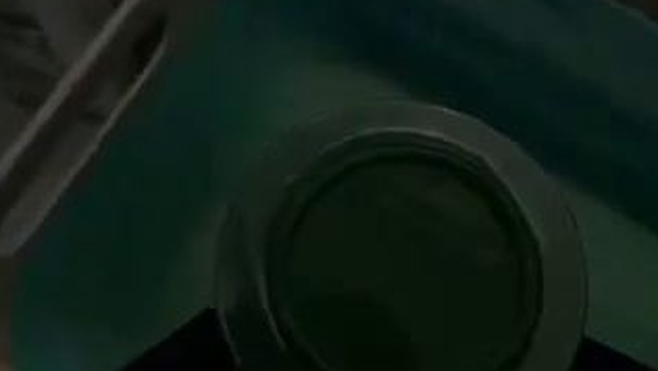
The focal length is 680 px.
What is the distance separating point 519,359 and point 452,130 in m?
0.029

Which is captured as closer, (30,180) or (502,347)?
(502,347)

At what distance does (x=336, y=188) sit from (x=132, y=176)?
66 mm

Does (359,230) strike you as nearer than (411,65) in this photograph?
Yes

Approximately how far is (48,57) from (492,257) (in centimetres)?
11.5

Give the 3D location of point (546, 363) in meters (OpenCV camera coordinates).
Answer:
(0.026, 0.021, 0.081)

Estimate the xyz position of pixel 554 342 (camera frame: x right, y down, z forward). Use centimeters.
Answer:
(2.7, 1.9, 8.2)

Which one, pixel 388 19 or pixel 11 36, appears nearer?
pixel 11 36

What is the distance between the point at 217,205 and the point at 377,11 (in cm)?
6.8

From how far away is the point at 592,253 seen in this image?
19.7 cm

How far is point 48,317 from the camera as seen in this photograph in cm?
12.2

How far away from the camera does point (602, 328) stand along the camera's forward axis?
19.1 cm

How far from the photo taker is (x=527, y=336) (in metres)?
0.081

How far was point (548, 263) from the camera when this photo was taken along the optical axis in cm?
8.3

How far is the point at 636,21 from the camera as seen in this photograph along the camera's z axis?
14.7cm

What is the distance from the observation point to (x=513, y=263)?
8.2 centimetres

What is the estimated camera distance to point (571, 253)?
84 millimetres

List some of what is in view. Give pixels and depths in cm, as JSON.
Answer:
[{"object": "green-lidded jar", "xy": [398, 284], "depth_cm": 8.0}]
